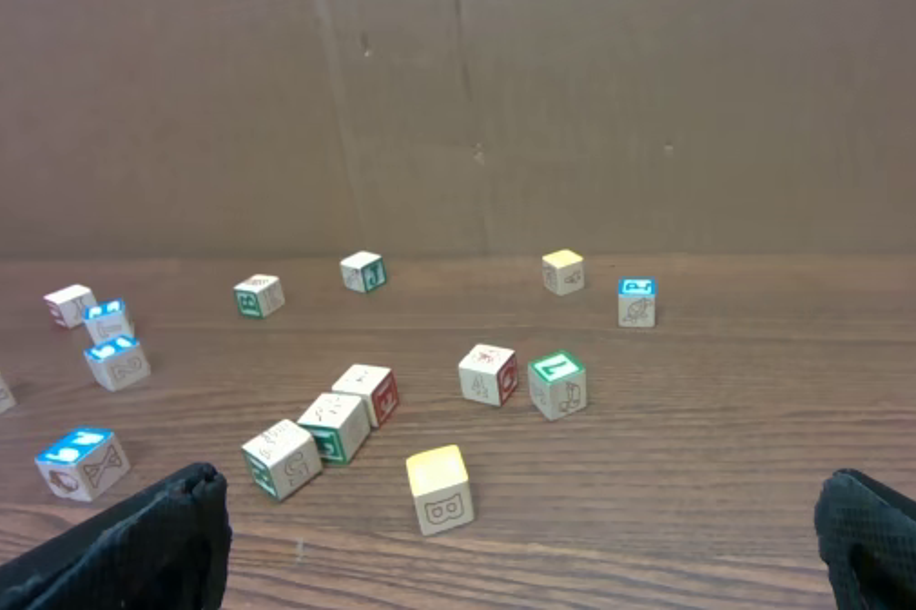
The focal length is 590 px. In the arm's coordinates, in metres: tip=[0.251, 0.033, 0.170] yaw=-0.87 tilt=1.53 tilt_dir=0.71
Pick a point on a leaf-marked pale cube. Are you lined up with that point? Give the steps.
Leaf-marked pale cube: pixel (436, 467)
Spot straight below the gripper: below the image
Gap right in the image ≈ -0.068 m
Gap up in the image ≈ 0.170 m
Image right, in the arm's axes = (cos(yaw), sin(yaw)) = (cos(-0.87), sin(-0.87)) = (0.645, -0.764)
Image up, in the arm's axes = (-sin(yaw), cos(yaw)) = (0.764, 0.645)
Move = gap right × image right + gap up × image up = -0.068 × (0.645, -0.764) + 0.170 × (0.764, 0.645) = (0.086, 0.162) m
Target = tip + move = (0.251, 0.033) + (0.086, 0.162) = (0.337, 0.195) m
Distance to move = √(0.086² + 0.162²) = 0.183 m
Lined up (within 0.02 m)? 0.183 ≥ 0.02, so no
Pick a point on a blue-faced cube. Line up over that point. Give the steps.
Blue-faced cube: pixel (84, 463)
Spot straight below the gripper: below the image
Gap right in the image ≈ -0.286 m
Gap up in the image ≈ 0.190 m
Image right, in the arm's axes = (cos(yaw), sin(yaw)) = (cos(-0.87), sin(-0.87)) = (0.645, -0.764)
Image up, in the arm's axes = (-sin(yaw), cos(yaw)) = (0.764, 0.645)
Move = gap right × image right + gap up × image up = -0.286 × (0.645, -0.764) + 0.190 × (0.764, 0.645) = (-0.039, 0.341) m
Target = tip + move = (0.251, 0.033) + (-0.039, 0.341) = (0.212, 0.374) m
Distance to move = √((-0.039)² + 0.341²) = 0.343 m
Lined up before moving (within 0.02 m)? 0.343 ≥ 0.02, so no
